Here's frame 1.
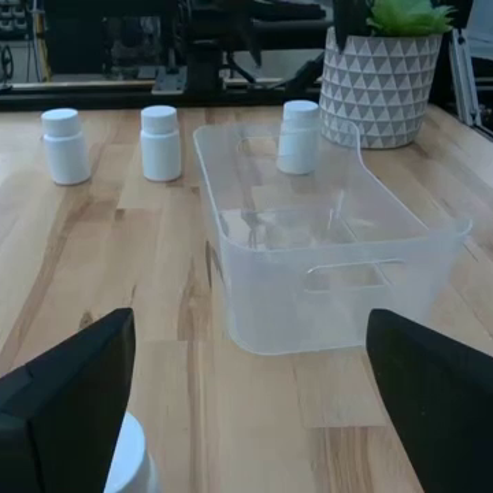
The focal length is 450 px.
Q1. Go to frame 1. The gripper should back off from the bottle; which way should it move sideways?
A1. right

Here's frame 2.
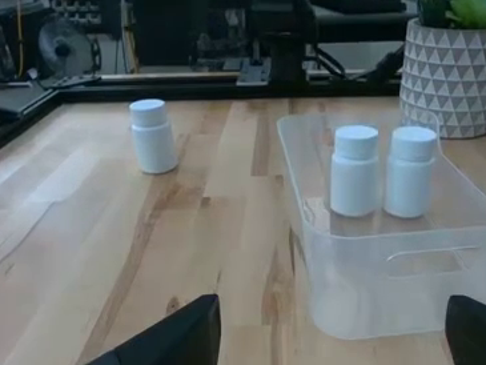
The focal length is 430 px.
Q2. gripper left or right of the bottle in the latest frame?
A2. left

